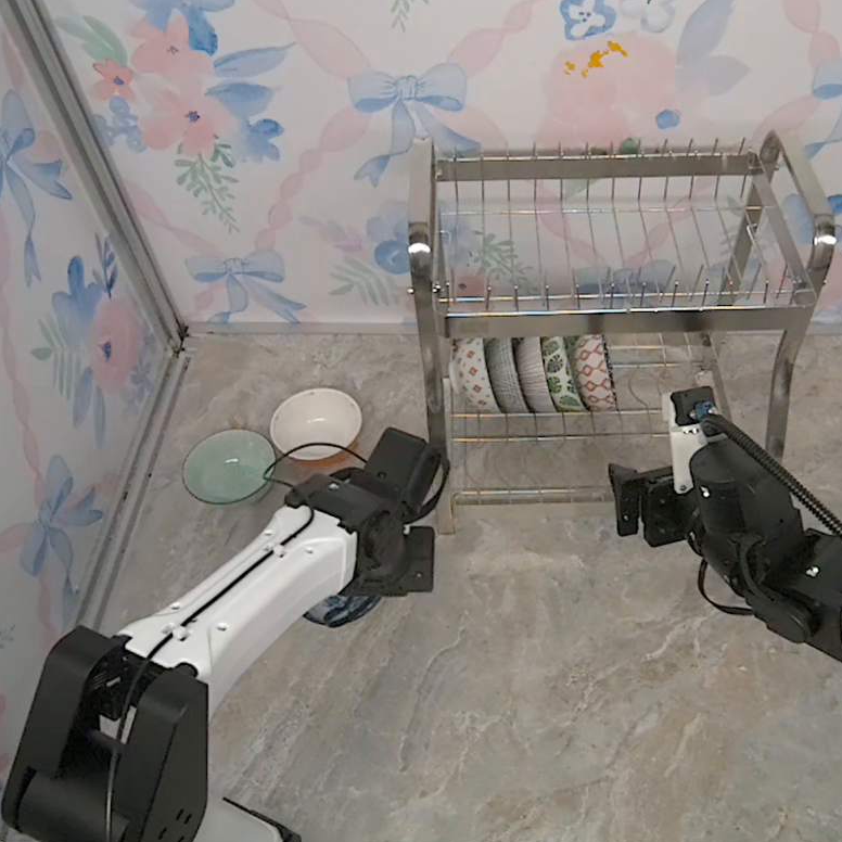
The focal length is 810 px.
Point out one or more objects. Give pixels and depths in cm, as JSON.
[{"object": "pale green bowl", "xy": [225, 462], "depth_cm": 102.8}, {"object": "blue mesh pattern bowl", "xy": [595, 373], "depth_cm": 102.4}, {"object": "pink purple glass bowl", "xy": [535, 384], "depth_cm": 102.3}]
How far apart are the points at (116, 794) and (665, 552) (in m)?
0.689
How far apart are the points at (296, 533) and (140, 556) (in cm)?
52.3
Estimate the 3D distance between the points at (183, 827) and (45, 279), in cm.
71.7
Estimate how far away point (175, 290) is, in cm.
121.8
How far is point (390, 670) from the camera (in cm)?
90.0
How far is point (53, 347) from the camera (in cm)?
96.7
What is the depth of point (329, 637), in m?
0.923
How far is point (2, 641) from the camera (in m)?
0.860
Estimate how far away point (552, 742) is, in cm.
85.3
